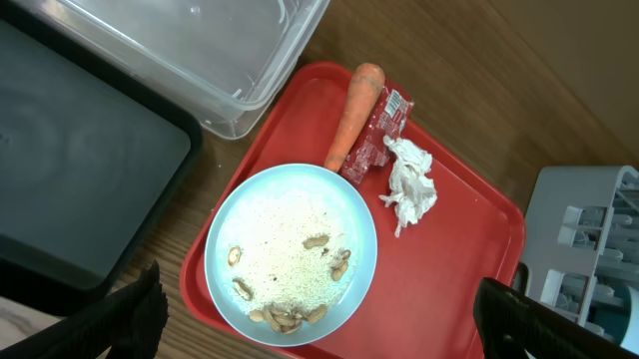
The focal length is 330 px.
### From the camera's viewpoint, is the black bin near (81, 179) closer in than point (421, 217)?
Yes

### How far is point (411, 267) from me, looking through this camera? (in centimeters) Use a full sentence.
From where the picture was taken, point (411, 267) is about 41.1 centimeters away.

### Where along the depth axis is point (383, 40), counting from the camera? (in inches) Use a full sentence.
Point (383, 40) lies at roughly 16.3 inches from the camera.

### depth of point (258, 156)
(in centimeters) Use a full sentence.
From the lens, point (258, 156) is about 34.0 centimeters away.

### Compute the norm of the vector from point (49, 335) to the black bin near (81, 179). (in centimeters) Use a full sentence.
The estimated distance from the black bin near (81, 179) to point (49, 335) is 27.1 centimeters.

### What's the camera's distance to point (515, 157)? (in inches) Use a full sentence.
From the lens, point (515, 157) is about 19.6 inches away.

